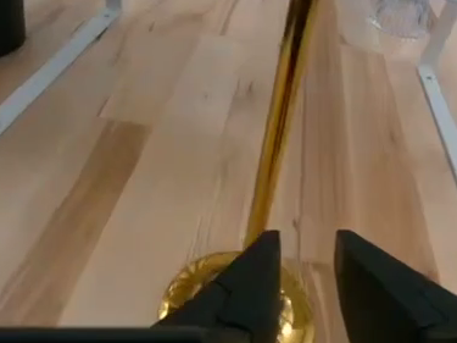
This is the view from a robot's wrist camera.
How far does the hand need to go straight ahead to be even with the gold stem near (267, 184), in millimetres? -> 16 mm
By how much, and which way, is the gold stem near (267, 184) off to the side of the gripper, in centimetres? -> 1.2 cm to the left
